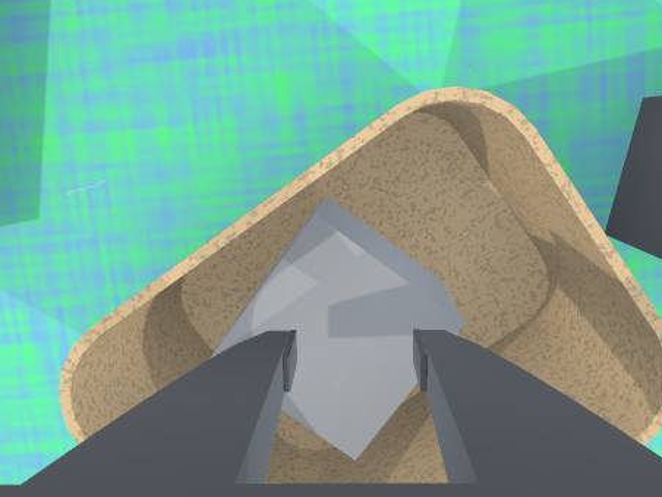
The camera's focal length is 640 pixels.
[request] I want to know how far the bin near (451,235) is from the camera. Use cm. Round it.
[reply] I'd say 21 centimeters.
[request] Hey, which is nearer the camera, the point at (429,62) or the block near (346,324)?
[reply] Looks like the block near (346,324).
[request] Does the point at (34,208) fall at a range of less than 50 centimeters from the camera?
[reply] Yes
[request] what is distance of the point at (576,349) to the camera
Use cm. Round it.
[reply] Close to 18 centimeters.
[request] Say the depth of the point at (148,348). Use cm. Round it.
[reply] Somewhere near 19 centimeters.
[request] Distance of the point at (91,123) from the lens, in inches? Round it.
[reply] Its depth is about 8 inches.
